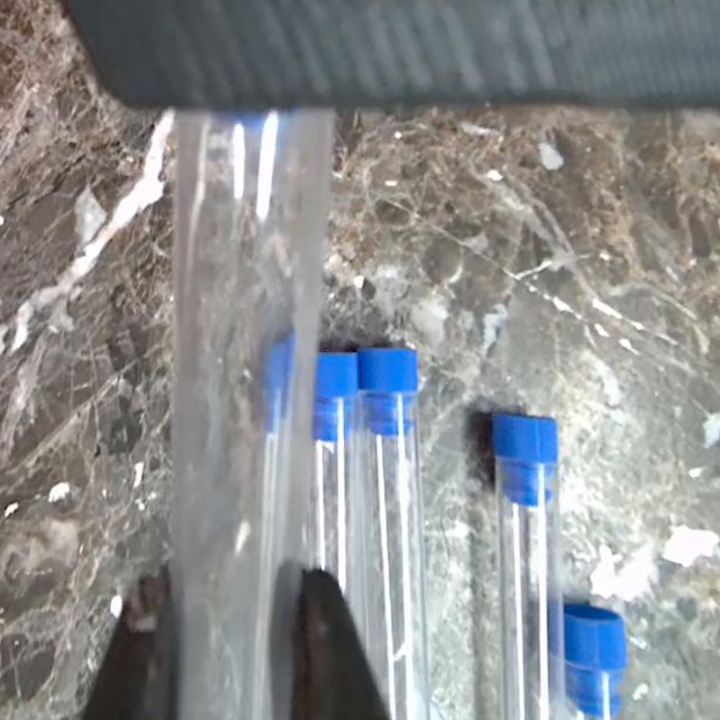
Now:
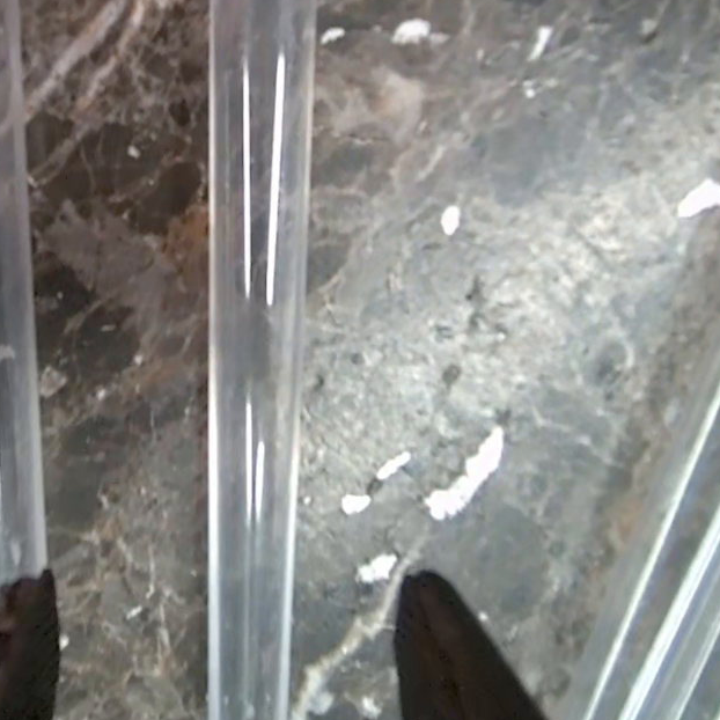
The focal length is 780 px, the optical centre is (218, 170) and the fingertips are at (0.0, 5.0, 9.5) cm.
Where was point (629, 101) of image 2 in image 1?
[198, 491]
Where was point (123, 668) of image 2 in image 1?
out of view
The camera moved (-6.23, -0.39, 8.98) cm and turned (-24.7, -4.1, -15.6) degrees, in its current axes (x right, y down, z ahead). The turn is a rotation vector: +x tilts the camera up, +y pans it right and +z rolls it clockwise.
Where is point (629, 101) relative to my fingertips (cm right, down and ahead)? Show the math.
In image 1: (198, 491)
Lens distortion: small
Corrected for the turn = (198, 491) rotated by (24.7, 4.1, 15.6) degrees = (218, 133)
Parallax in x = 218 - 629 = -411 px
Pixels from centre = 218 - 218 = 0 px
Depth = (focal length × move right - pixels from centre × move ahead) / parallax = (780 × (-6.23) - 0 × 8.98) / (-411) = (-4859.4 - 0) / (-411) = -4859.4 / (-411) = 11.8 cm
Right of the camera = (x - centre x) × depth / focal length = (629 - 218) × 11.8 / 780 = 6.2 cm
Down from the camera = (y - centre y) × depth / focal length = (101 - 170) × 11.8 / 780 = -1.0 cm
Offset = (right, down, depth) - fingertips = (6.2, -1.0, 11.8) - (0.0, 5.0, 9.5) = (6.2, -6.0, 2.3) cm
Is that point where the fingertips would close? no
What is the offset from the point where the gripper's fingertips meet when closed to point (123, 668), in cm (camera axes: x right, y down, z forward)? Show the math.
In image 1: out of view, so can't triangulate
Depth by eye ≈ 14.2 cm
Right of the camera ≈ -1.7 cm
Down from the camera ≈ 8.5 cm
Offset = (right, down, depth) - fingertips = (-1.7, 8.5, 14.2) - (0.0, 5.0, 9.5) = (-1.7, 3.5, 4.7) cm
Is that point where the fingertips would close? no
